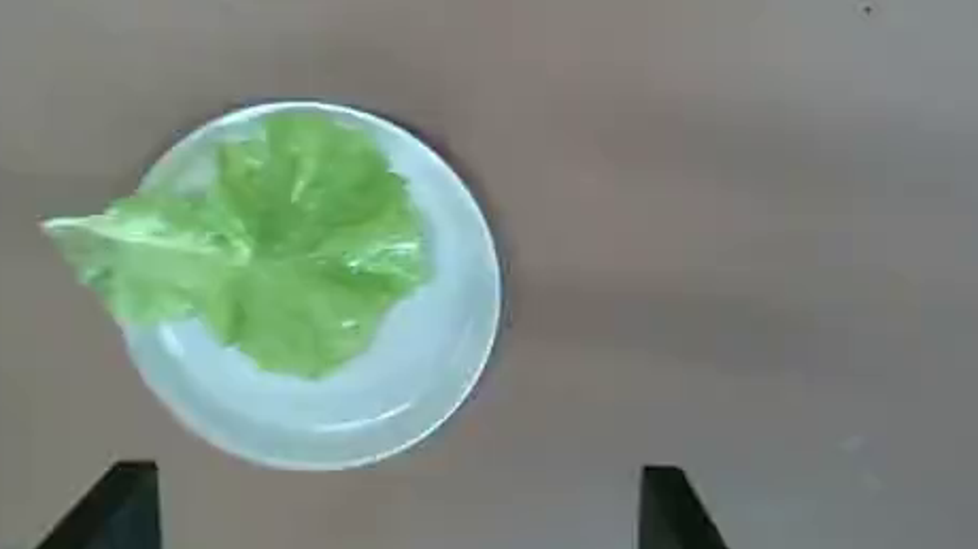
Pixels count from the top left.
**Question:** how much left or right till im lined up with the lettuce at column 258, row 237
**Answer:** 87 millimetres left

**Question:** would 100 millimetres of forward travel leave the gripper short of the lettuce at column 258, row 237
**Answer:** Yes

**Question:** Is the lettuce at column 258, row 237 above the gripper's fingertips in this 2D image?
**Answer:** Yes

